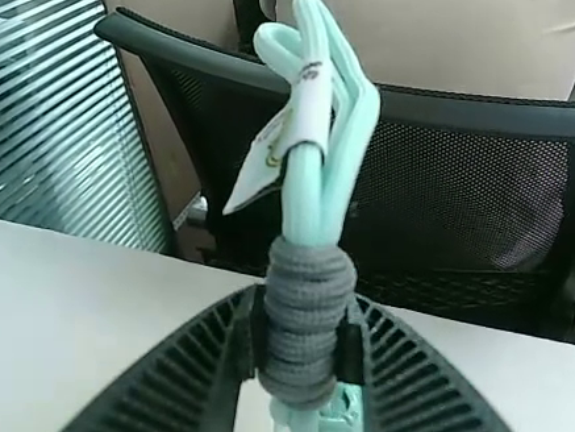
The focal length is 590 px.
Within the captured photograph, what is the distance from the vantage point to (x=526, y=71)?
2.140 feet

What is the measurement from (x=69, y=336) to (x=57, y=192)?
2.254 feet

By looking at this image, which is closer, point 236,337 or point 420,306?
point 236,337

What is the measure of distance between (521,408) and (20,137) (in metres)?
0.887

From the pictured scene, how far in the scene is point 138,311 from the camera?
1.643ft

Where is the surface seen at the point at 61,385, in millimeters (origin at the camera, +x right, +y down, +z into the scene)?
(-164, 123, 445)

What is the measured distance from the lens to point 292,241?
0.130 metres

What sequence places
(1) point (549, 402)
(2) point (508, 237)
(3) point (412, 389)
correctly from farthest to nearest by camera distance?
(2) point (508, 237) > (1) point (549, 402) > (3) point (412, 389)

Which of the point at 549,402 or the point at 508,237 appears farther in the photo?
the point at 508,237

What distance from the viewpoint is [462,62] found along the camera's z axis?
0.646 meters

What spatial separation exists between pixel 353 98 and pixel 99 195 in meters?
1.144

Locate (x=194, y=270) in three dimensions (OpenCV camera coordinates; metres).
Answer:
(-0.084, 0.049, 0.539)

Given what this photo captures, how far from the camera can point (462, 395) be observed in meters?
0.098

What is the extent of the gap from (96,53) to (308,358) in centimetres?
110.2

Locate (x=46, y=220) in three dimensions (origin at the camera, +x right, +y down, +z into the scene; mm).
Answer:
(-432, 8, 1096)

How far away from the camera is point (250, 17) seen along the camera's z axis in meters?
1.489

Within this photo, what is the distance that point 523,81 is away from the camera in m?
0.658

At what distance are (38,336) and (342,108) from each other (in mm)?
417

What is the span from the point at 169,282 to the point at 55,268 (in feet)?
0.348

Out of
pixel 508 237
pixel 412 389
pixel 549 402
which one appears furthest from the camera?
pixel 508 237

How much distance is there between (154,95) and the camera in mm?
1193

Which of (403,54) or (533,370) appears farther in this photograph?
(403,54)

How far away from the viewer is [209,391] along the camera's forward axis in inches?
4.04
